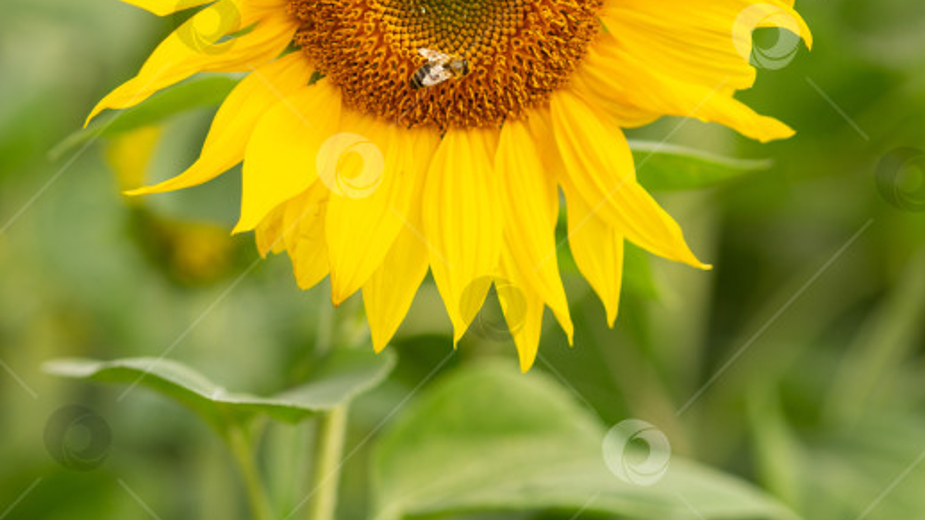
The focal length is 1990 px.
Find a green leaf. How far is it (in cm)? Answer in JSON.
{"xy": [233, 402], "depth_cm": 44.6}
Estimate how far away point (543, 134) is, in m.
0.48
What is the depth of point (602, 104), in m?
0.47
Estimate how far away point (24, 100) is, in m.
0.87
